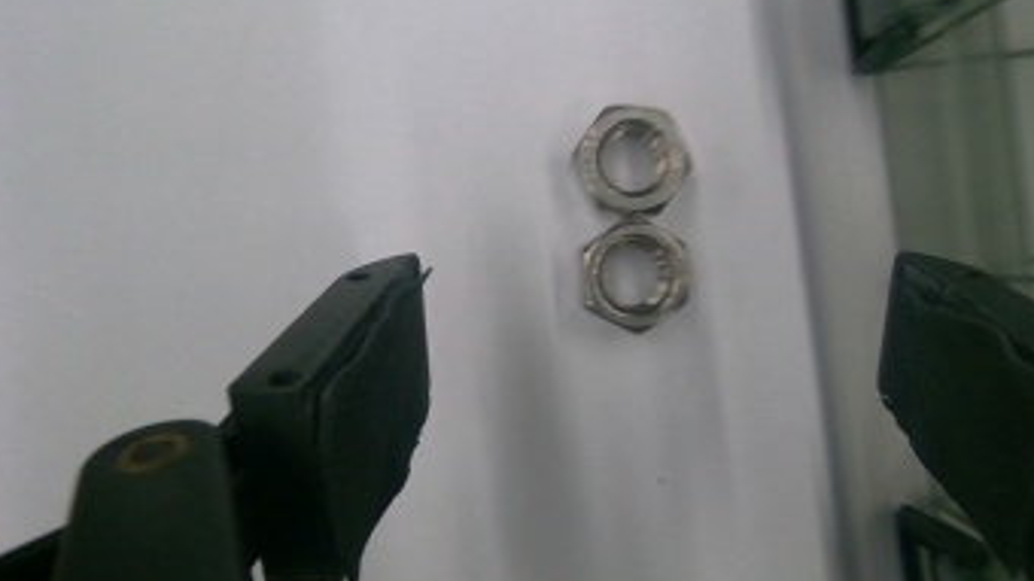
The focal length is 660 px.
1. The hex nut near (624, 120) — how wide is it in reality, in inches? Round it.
1 in
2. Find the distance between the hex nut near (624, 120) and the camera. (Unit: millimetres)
130 mm
